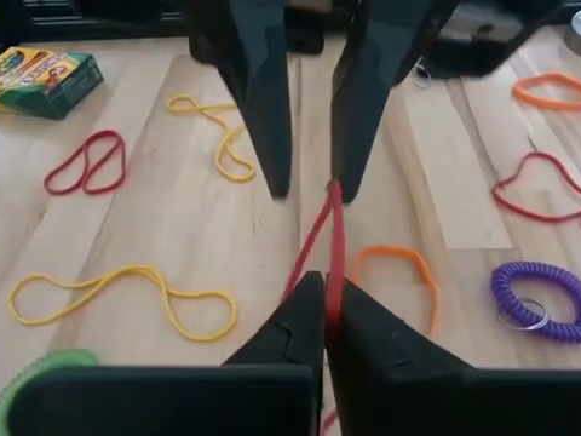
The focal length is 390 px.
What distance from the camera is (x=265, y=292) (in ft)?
0.762

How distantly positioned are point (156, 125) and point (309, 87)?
0.145 m

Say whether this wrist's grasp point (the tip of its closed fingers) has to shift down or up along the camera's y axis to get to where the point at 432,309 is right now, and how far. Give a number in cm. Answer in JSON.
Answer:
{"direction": "down", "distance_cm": 3.2}

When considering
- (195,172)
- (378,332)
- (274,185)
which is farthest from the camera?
(195,172)

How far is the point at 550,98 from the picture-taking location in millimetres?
347

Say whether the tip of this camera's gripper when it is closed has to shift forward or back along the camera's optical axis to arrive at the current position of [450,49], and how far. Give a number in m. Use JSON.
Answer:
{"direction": "forward", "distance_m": 0.066}

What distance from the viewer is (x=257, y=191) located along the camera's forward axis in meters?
0.287

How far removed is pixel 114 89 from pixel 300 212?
0.249 metres

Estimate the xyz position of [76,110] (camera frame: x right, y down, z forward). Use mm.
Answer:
(-201, -101, 367)

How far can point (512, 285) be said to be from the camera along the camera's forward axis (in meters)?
0.227

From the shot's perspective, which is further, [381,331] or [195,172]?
[195,172]

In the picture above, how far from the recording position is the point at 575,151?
299 mm

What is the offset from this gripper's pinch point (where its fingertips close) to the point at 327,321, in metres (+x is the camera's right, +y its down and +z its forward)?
(-0.003, 0.003, -0.024)

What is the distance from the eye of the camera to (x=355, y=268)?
0.239 metres

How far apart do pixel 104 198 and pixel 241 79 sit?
20.5 cm

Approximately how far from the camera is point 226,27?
0.123 metres

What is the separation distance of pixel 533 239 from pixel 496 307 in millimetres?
61

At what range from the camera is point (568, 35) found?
40.2cm

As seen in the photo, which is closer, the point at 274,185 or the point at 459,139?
the point at 274,185

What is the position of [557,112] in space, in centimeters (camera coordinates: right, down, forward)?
(23.0, -9.1, 33.3)

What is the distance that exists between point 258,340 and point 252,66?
83 mm

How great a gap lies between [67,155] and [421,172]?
0.937 ft

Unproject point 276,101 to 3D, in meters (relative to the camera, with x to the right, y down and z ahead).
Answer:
(-0.004, -0.035, 0.117)

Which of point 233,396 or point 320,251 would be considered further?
point 320,251

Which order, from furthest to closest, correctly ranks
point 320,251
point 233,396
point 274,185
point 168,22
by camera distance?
point 168,22 > point 320,251 > point 274,185 > point 233,396

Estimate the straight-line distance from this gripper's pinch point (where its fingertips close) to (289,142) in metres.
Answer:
0.044

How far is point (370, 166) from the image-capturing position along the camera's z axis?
299 millimetres
